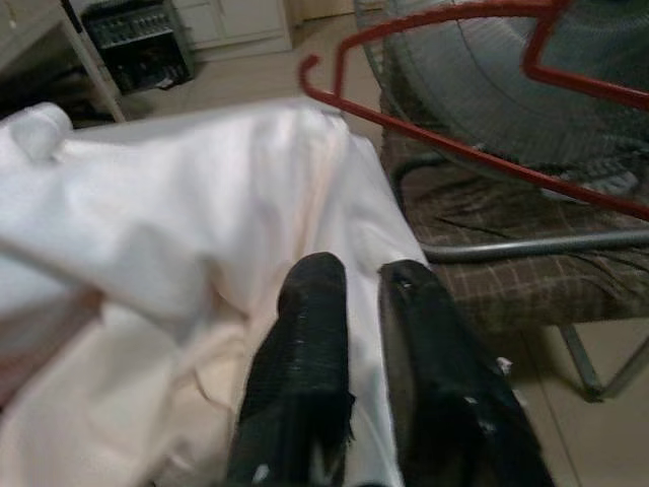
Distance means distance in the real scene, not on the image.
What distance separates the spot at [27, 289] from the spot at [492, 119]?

~46.5 cm

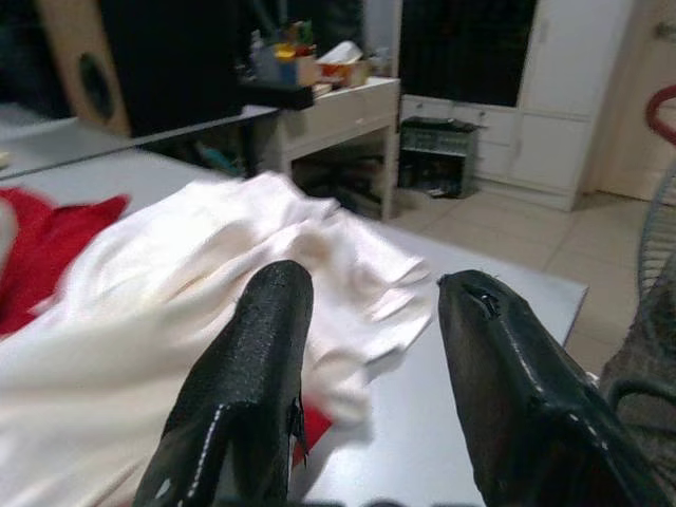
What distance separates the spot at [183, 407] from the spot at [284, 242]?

~25.3 cm

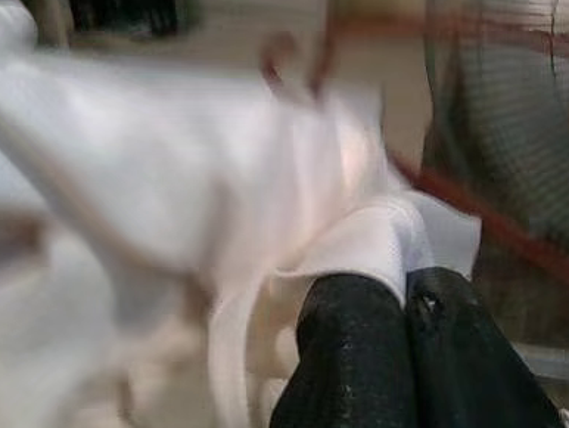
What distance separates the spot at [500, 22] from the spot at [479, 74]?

~4.3 cm

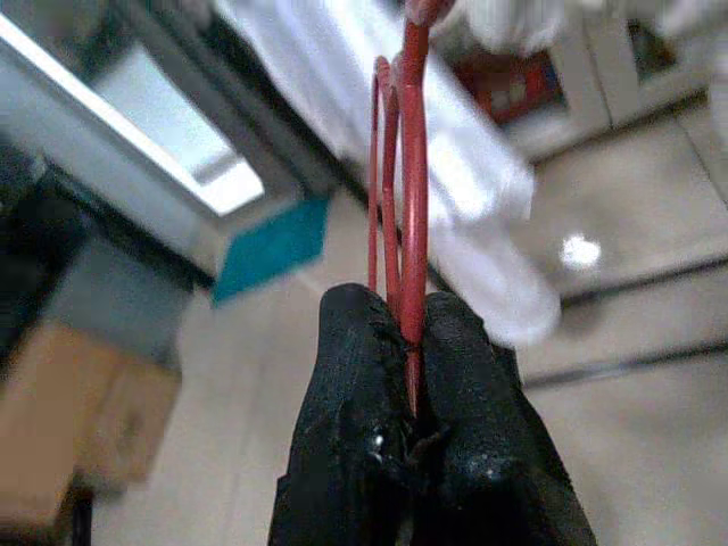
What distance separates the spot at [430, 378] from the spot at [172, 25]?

~123.9 cm

